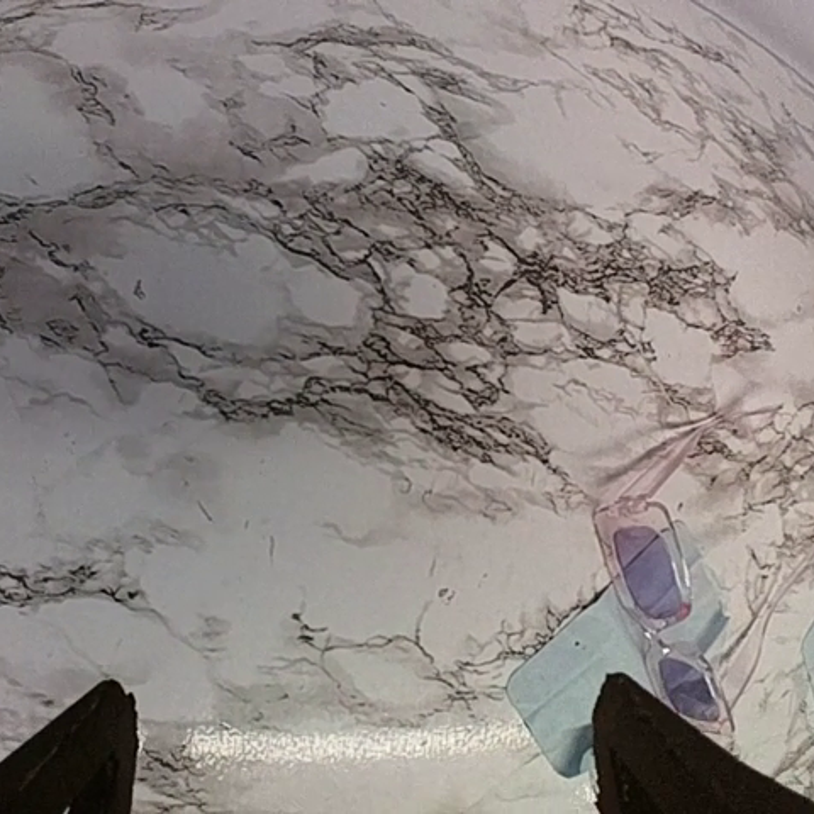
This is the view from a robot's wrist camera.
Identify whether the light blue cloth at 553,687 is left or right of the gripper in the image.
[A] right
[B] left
A
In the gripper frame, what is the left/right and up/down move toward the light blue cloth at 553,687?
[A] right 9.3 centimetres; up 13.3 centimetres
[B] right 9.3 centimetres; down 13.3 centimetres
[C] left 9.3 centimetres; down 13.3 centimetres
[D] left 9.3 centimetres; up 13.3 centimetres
B
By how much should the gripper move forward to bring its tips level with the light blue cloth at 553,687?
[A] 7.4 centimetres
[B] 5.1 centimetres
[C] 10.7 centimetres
C
